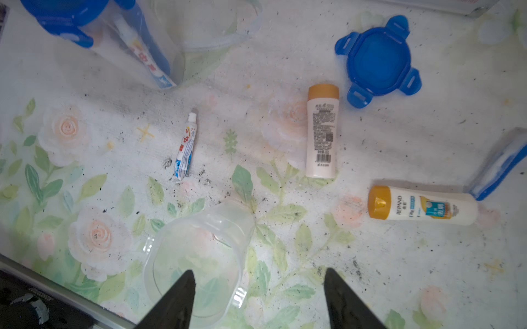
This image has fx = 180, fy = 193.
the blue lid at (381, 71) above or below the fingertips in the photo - above
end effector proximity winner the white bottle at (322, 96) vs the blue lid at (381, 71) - the white bottle
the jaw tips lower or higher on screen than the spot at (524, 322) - higher
